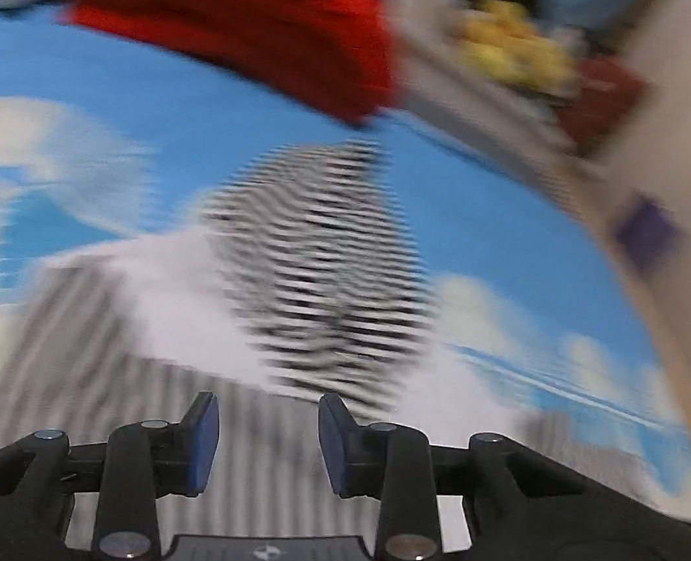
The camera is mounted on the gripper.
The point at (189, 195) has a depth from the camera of 46.2 centimetres.
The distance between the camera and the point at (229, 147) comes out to 55.9 centimetres.
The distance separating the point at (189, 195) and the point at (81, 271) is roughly 16.5 centimetres.
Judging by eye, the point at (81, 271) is 32.2 centimetres from the camera.
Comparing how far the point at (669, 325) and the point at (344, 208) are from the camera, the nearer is the point at (344, 208).
